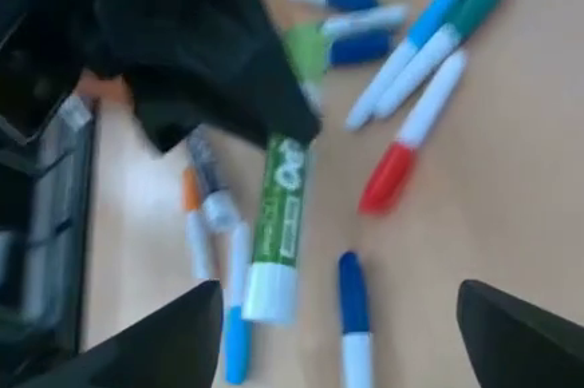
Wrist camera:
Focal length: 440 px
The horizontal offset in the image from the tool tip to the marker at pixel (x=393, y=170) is 0.030 m right.
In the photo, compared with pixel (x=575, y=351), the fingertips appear higher.
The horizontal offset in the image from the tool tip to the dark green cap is 0.068 m right.
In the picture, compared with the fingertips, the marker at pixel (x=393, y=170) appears higher.
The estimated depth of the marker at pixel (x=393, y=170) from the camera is 0.201 m.
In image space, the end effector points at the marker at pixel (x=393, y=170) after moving up.
